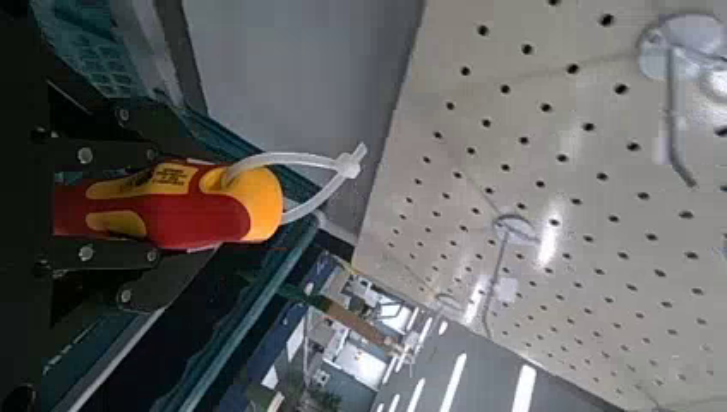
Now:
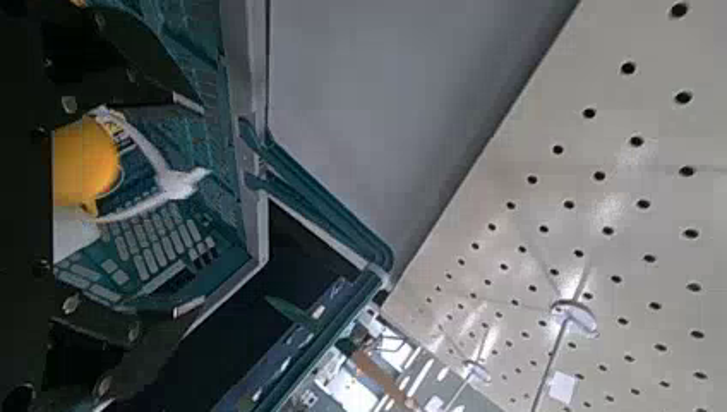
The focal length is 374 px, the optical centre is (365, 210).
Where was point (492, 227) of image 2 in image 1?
[427, 160]
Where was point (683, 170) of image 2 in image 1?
[570, 69]
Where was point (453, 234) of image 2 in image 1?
[395, 175]
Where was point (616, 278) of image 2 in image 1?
[540, 183]
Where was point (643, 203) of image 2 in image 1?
[545, 107]
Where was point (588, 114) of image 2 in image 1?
[482, 31]
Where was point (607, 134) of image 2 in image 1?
[502, 47]
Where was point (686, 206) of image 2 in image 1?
[580, 102]
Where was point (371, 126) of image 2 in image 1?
[301, 86]
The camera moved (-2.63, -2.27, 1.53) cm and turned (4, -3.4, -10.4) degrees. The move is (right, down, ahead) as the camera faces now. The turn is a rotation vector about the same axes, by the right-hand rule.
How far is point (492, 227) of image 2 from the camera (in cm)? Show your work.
In image 1: (427, 160)
Lens distortion: small
With the camera's turn undone = (427, 160) rotated by (-4, 3.4, 10.4) degrees = (455, 200)
Shift in x = 455 − 492 = -37 px
Pixels from centre = 455 − 365 = 90 px
Depth = (focal length × move right − pixels from centre × move ahead) ÷ shift = (374 × (-2.63) − 90 × 1.53) ÷ (-37) = (-983.62 − 137.7) ÷ (-37) = -1121.32 ÷ (-37) = 30.3 cm
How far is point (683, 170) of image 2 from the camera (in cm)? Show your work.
In image 1: (570, 69)
Lens distortion: small
With the camera's turn undone = (570, 69) rotated by (-4, 3.4, 10.4) degrees = (616, 135)
Shift in x = 616 − 683 = -67 px
Pixels from centre = 616 − 365 = 251 px
Depth = (focal length × move right − pixels from centre × move ahead) ÷ shift = (374 × (-2.63) − 251 × 1.53) ÷ (-67) = (-983.62 − 384.03) ÷ (-67) = -1367.65 ÷ (-67) = 20.4 cm
